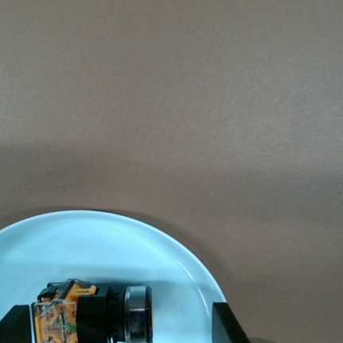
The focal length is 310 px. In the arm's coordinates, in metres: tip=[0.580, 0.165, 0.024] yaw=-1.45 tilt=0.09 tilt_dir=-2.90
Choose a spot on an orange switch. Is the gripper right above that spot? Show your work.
Orange switch: at (93, 321)
Spot straight below the gripper: (124, 298)
Gap right in the image ≈ -0.017 m
Gap up in the image ≈ -0.009 m
Image right, in the arm's axes = (cos(yaw), sin(yaw)) = (cos(-1.45), sin(-1.45)) = (0.121, -0.993)
Image up, in the arm's axes = (-sin(yaw), cos(yaw)) = (0.993, 0.121)
Move = gap right · image right + gap up · image up = -0.017 · (0.121, -0.993) + (-0.009) · (0.993, 0.121) = (-0.011, 0.016) m
Target = tip + move = (0.580, 0.165) + (-0.011, 0.016) = (0.569, 0.181) m
Distance to move = √((-0.011)² + 0.016²) = 0.019 m
Lined up (within 0.02 m)? 0.019 < 0.02, so yes
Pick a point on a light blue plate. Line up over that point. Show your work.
Light blue plate: at (5, 262)
Spot straight below the gripper: (124, 298)
Gap right in the image ≈ -0.077 m
Gap up in the image ≈ 0.013 m
Image right, in the arm's axes = (cos(yaw), sin(yaw)) = (cos(-1.45), sin(-1.45)) = (0.121, -0.993)
Image up, in the arm's axes = (-sin(yaw), cos(yaw)) = (0.993, 0.121)
Move = gap right · image right + gap up · image up = -0.077 · (0.121, -0.993) + 0.013 · (0.993, 0.121) = (0.004, 0.078) m
Target = tip + move = (0.580, 0.165) + (0.004, 0.078) = (0.584, 0.243) m
Distance to move = √(0.004² + 0.078²) = 0.078 m
Lined up already (within 0.02 m)? 0.078 ≥ 0.02, so no
